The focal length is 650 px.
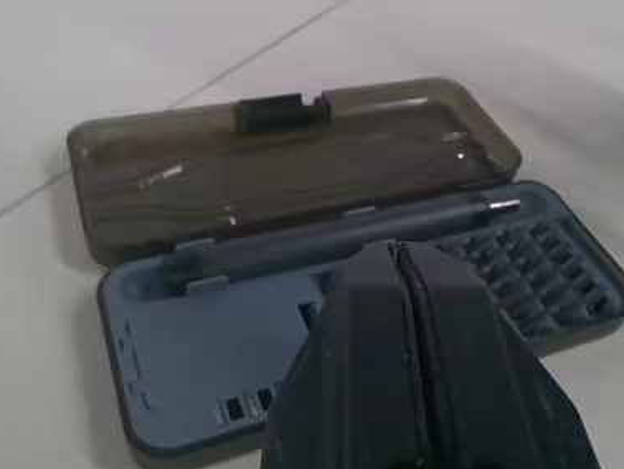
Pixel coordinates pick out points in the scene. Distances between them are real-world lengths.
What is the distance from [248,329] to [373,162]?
4.59 inches

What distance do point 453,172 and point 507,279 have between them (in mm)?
71

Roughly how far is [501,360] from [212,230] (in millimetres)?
210

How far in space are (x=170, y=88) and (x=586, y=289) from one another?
22.3cm

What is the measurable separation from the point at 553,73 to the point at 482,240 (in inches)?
7.01

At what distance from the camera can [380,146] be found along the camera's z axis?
1.051ft

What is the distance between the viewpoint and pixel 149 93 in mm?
333

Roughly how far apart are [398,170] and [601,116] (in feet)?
0.478

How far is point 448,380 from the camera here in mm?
64

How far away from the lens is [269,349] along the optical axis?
226 millimetres

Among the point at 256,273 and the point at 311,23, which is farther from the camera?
the point at 311,23

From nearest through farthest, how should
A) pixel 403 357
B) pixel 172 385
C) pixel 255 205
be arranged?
pixel 403 357 → pixel 172 385 → pixel 255 205

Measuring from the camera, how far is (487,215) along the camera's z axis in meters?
0.276

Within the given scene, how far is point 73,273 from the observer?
0.826 feet

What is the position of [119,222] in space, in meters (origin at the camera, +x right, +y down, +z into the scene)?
(-0.077, -0.005, 0.264)

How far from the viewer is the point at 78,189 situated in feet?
0.896

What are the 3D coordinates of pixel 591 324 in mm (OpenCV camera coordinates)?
(108, 35, 249)

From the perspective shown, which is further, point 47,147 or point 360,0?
point 360,0

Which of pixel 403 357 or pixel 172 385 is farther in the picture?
pixel 172 385

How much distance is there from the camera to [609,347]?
0.257 m

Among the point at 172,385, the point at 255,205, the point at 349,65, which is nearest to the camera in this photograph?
the point at 172,385

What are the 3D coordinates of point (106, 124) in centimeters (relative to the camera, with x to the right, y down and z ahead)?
(-9.4, -5.0, 29.9)

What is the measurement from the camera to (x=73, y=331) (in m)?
0.235
